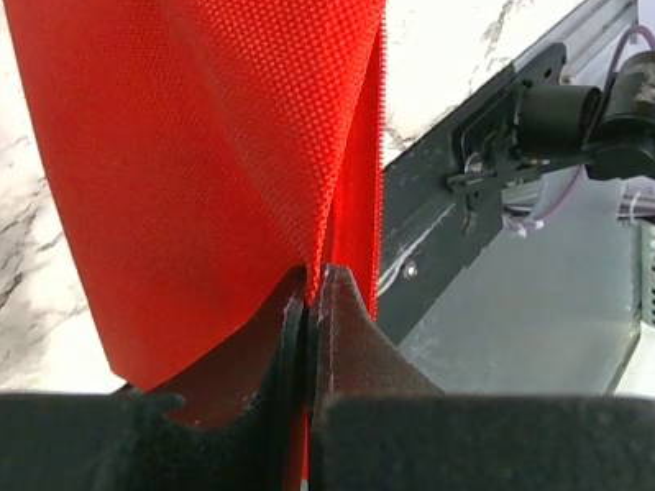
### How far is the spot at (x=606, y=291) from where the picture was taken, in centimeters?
83.8 centimeters

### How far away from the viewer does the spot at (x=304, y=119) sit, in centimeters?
10.8 centimeters

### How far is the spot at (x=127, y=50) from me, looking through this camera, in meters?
0.140 meters

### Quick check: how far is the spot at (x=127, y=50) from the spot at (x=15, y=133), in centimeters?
11.2 centimeters

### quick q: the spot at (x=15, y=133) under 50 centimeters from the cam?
yes

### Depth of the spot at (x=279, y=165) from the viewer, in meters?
0.115 meters

